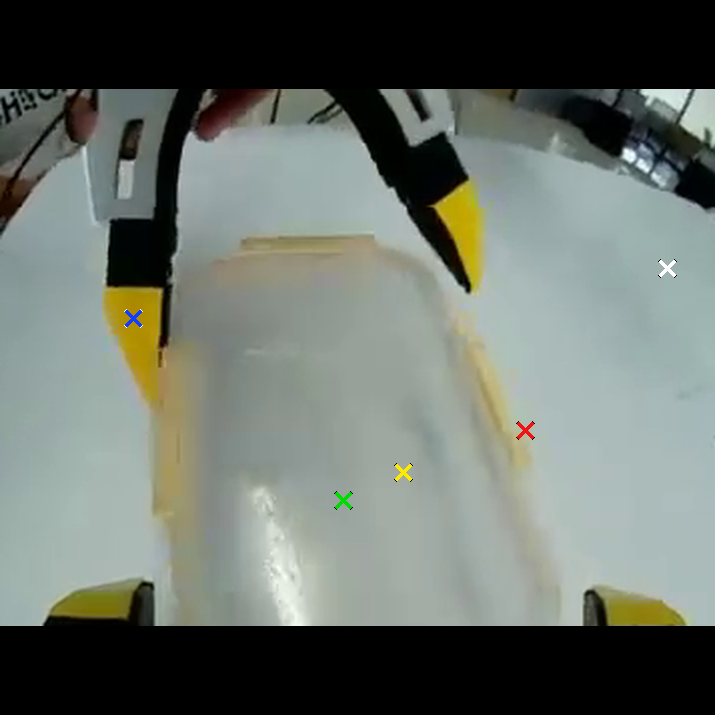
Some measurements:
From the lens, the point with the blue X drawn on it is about 13.1 cm away.
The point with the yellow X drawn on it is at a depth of 20.2 cm.
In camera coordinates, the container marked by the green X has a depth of 18.8 cm.
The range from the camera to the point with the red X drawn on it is 23.0 cm.
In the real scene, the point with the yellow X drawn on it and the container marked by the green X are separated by 3.4 cm, point to point.
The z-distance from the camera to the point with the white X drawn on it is 42.4 cm.
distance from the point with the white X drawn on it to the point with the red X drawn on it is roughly 38.7 cm
